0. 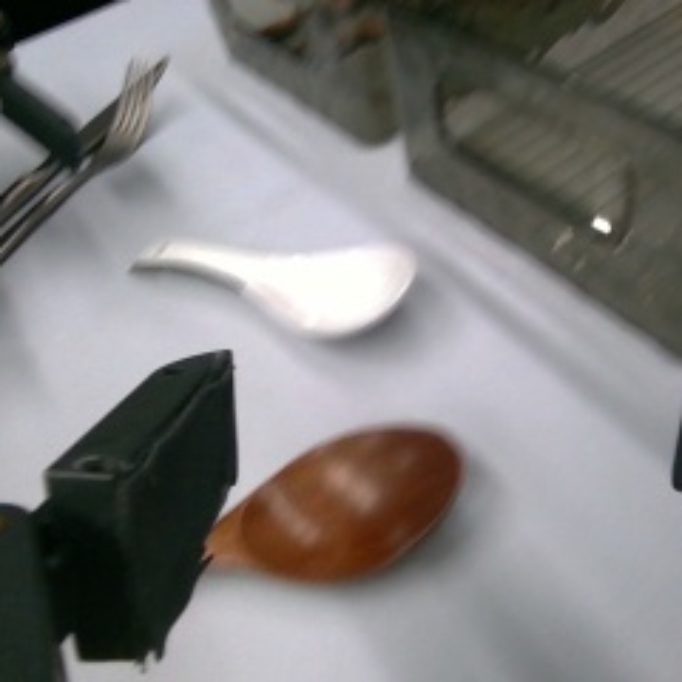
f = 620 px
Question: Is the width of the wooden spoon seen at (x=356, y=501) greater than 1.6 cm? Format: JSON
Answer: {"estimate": true}

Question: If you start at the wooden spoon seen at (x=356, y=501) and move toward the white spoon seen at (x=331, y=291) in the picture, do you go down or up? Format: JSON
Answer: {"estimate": "up"}

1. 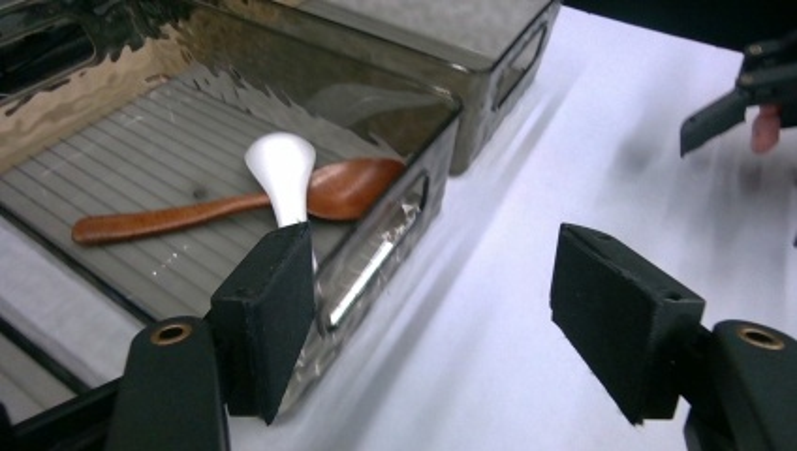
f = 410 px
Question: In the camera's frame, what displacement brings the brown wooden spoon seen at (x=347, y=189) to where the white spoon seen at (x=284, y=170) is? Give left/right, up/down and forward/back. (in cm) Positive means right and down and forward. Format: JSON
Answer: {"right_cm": -3.6, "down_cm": -1.1, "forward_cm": 0.3}

